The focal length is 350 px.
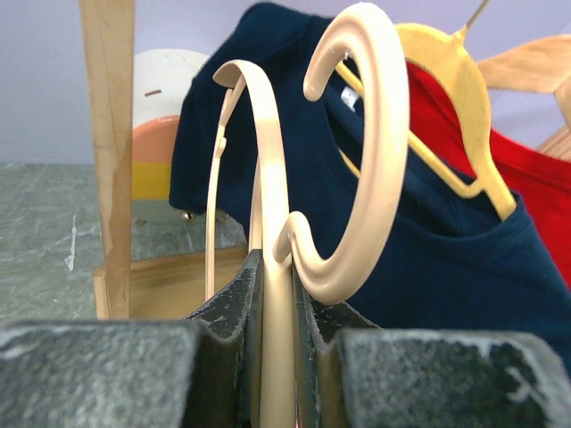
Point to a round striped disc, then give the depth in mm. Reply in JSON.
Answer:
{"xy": [156, 160], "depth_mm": 481}

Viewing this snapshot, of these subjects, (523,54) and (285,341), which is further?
(523,54)

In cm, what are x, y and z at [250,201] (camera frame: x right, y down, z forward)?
(-4.1, -1.7, 41.3)

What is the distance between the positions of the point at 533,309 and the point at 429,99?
21.9 cm

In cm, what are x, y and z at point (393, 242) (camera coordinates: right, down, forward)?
(8.6, 2.0, 27.5)

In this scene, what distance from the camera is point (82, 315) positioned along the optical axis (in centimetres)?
50.0

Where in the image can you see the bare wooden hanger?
(375, 134)

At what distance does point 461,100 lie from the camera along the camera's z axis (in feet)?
0.714

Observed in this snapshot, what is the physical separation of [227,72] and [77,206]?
18.84 inches

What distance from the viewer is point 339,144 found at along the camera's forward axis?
1.004ft

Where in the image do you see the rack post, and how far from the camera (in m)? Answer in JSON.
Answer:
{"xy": [107, 134], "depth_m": 0.155}

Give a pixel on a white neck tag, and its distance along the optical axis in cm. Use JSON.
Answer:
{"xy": [349, 98], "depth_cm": 29.1}

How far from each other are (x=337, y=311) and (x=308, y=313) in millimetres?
11

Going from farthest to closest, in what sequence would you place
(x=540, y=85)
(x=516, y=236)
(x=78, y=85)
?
(x=78, y=85) → (x=540, y=85) → (x=516, y=236)

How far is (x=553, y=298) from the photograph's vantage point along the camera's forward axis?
0.213 metres

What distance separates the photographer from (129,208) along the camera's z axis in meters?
0.204

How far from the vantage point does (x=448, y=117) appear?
342 millimetres

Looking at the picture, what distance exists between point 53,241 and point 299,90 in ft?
1.550

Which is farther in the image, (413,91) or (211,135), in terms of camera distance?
(211,135)

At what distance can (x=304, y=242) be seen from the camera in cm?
9.8

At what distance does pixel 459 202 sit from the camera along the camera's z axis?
0.242 meters

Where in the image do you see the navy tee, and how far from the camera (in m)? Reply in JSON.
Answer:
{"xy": [428, 259], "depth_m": 0.251}
